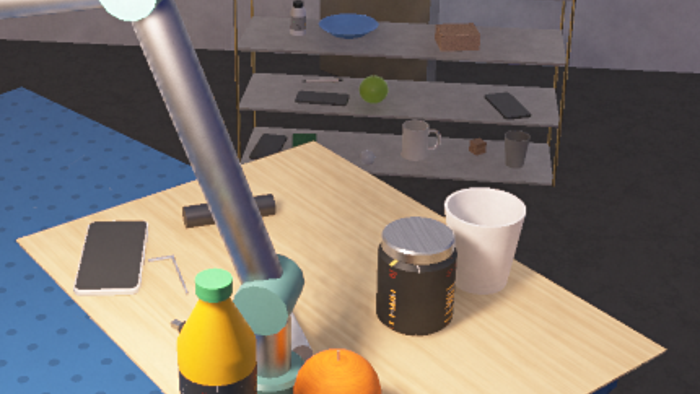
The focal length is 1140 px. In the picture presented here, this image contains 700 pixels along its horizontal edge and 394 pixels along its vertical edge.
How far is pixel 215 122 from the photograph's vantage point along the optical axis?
957 millimetres

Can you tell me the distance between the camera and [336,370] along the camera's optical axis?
1013 mm

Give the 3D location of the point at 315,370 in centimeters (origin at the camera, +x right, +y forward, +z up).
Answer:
(-3.1, 101.9, -15.4)

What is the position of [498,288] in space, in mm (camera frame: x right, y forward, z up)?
(161, 1256, -100)

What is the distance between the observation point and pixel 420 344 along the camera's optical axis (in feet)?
3.840

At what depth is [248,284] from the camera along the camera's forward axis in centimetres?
101.0

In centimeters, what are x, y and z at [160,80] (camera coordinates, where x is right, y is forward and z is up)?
(-15.8, 93.7, 9.7)

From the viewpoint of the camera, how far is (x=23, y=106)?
5.455 feet

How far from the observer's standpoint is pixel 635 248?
2.900 metres

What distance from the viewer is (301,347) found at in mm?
1122

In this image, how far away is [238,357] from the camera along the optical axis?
2.985 ft

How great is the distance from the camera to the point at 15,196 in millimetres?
1426
